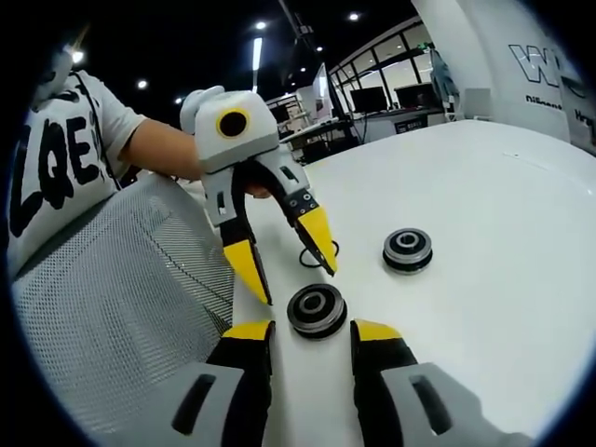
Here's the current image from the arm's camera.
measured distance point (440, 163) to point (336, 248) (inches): 11.3
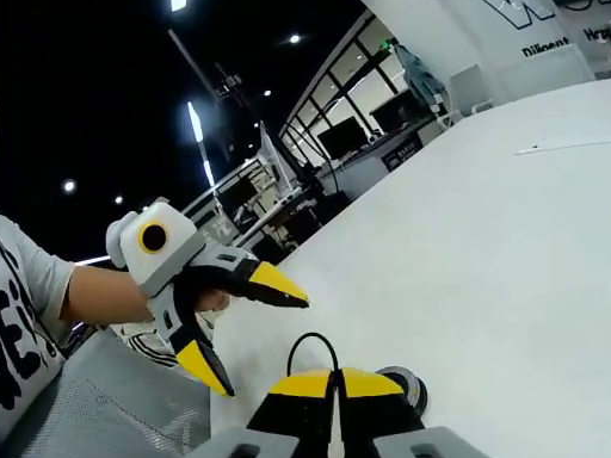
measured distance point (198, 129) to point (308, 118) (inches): 90.2
